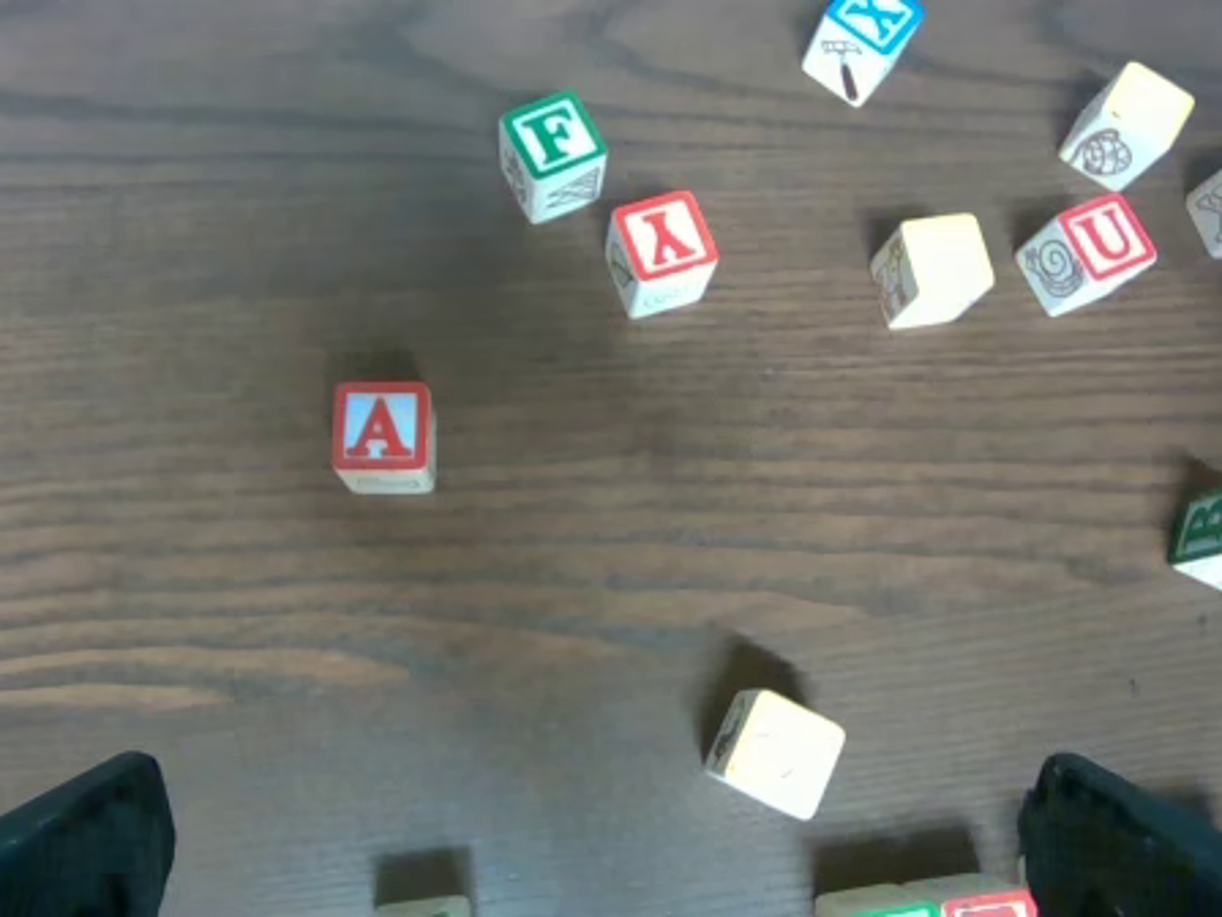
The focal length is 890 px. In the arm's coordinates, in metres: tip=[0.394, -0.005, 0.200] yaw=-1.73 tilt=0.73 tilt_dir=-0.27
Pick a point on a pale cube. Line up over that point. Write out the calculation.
Pale cube: at (931, 271)
Where the gripper would land: (524, 760)
Error right in the image ≈ 0.140 m
Error up in the image ≈ 0.169 m
Image right, in the arm's axes = (cos(yaw), sin(yaw)) = (cos(-1.73), sin(-1.73)) = (-0.159, -0.987)
Image up, in the arm's axes = (-sin(yaw), cos(yaw)) = (0.987, -0.159)
Move = error right × image right + error up × image up = 0.140 × (-0.159, -0.987) + 0.169 × (0.987, -0.159) = (0.145, -0.165) m
Target = tip + move = (0.394, -0.005) + (0.145, -0.165) = (0.539, -0.170) m
Length of the move = √(0.145² + (-0.165)²) = 0.220 m
Lined up before the move (within 0.02 m)? 0.220 ≥ 0.02, so no
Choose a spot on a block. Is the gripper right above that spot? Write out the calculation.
Block: at (1133, 121)
Where the gripper would land: (524, 760)
Error right in the image ≈ 0.229 m
Error up in the image ≈ 0.238 m
Image right, in the arm's axes = (cos(yaw), sin(yaw)) = (cos(-1.73), sin(-1.73)) = (-0.159, -0.987)
Image up, in the arm's axes = (-sin(yaw), cos(yaw)) = (0.987, -0.159)
Move = error right × image right + error up × image up = 0.229 × (-0.159, -0.987) + 0.238 × (0.987, -0.159) = (0.198, -0.264) m
Target = tip + move = (0.394, -0.005) + (0.198, -0.264) = (0.592, -0.269) m
Length of the move = √(0.198² + (-0.264)²) = 0.330 m
Lined up (within 0.02 m)? 0.330 ≥ 0.02, so no
